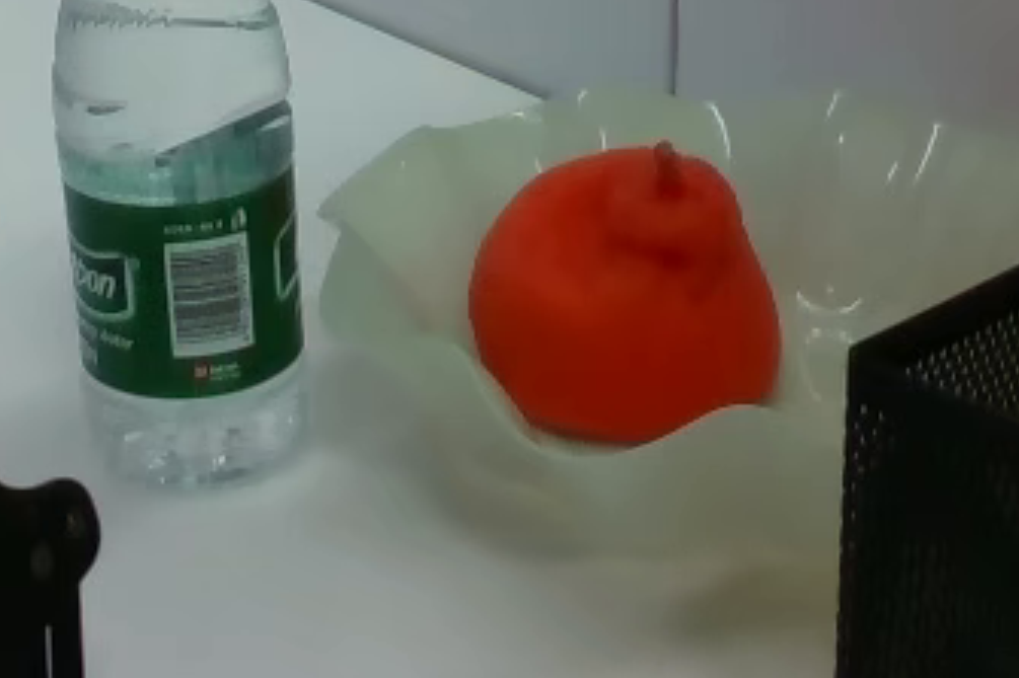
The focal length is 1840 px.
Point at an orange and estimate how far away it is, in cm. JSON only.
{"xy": [625, 299], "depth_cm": 47.0}
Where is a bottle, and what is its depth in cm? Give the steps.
Position in the image: (177, 196)
Endpoints: (64, 195), (294, 174)
Size in pixels = √((294 − 64)² + (195 − 174)²) = 231 px
Physical size ≈ 5.8 cm
Depth = focal length × physical size ÷ size in pixels = 1840 × 5.8 ÷ 231 = 46.2 cm
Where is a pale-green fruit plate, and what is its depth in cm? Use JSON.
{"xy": [914, 174], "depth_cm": 54.4}
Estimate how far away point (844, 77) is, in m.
0.60
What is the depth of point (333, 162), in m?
0.69
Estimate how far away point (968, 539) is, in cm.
29.4
